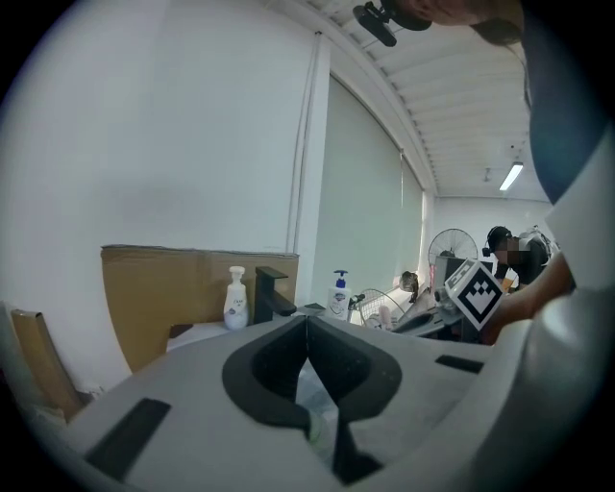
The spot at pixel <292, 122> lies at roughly 50.1 cm from the camera.
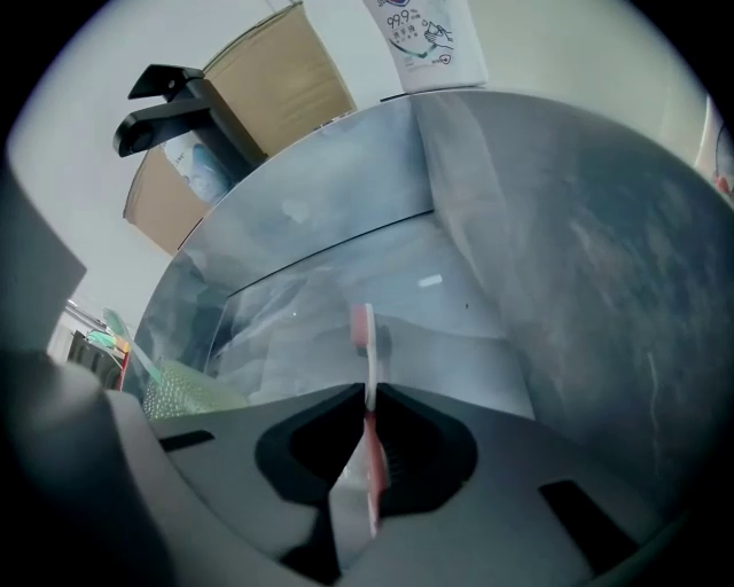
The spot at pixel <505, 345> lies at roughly 10.3 cm from the camera.
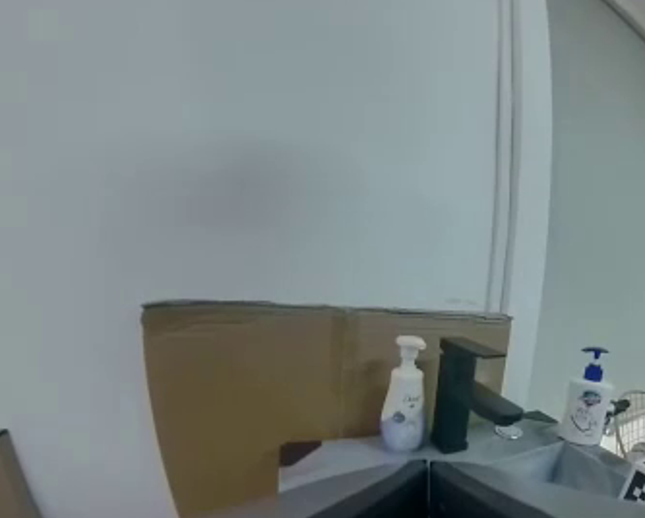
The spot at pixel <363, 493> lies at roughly 7.0 cm from the camera.
